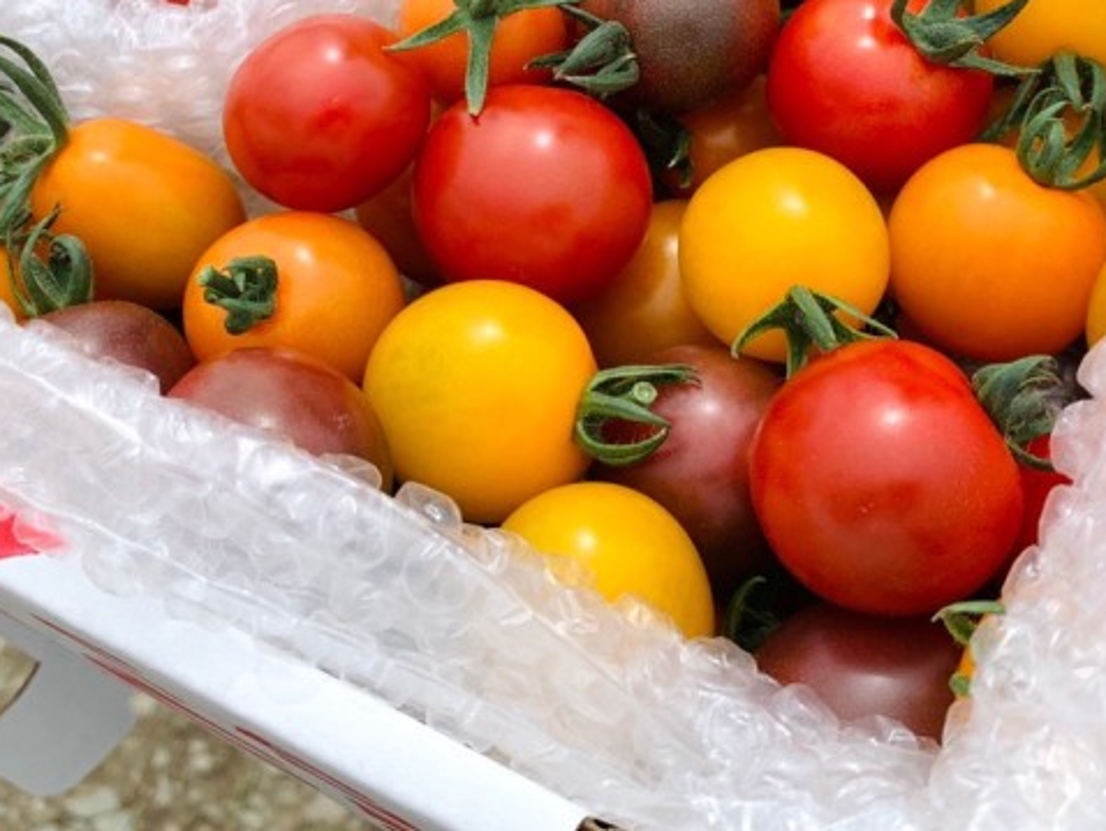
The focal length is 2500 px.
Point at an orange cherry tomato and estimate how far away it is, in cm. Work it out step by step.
Location: (292, 290)
Edge pixels: (186, 295), (401, 288)
Size in pixels = √((401 − 186)² + (295 − 288)²) = 215 px
Physical size ≈ 2.6 cm
Distance from the camera = focal length × physical size ÷ size in pixels = 2500 × 2.6 ÷ 215 = 30.2 cm
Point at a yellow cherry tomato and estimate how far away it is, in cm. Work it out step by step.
Location: (482, 394)
Edge pixels: (452, 283), (512, 510)
Size in pixels = √((512 − 452)² + (510 − 283)²) = 235 px
Physical size ≈ 2.7 cm
Distance from the camera = focal length × physical size ÷ size in pixels = 2500 × 2.7 ÷ 235 = 28.7 cm
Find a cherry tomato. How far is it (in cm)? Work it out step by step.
Location: (885, 480)
Edge pixels: (804, 366), (970, 596)
Size in pixels = √((970 − 804)² + (596 − 366)²) = 284 px
Physical size ≈ 3.0 cm
Distance from the camera = focal length × physical size ÷ size in pixels = 2500 × 3.0 ÷ 284 = 26.4 cm
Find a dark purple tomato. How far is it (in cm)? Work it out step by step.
Location: (704, 454)
Edge pixels: (692, 343), (720, 591)
Size in pixels = √((720 − 692)² + (591 − 343)²) = 250 px
Physical size ≈ 2.9 cm
Distance from the camera = focal length × physical size ÷ size in pixels = 2500 × 2.9 ÷ 250 = 29.0 cm
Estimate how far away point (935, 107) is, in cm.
29.8
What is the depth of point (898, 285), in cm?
30.1
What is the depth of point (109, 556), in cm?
25.3
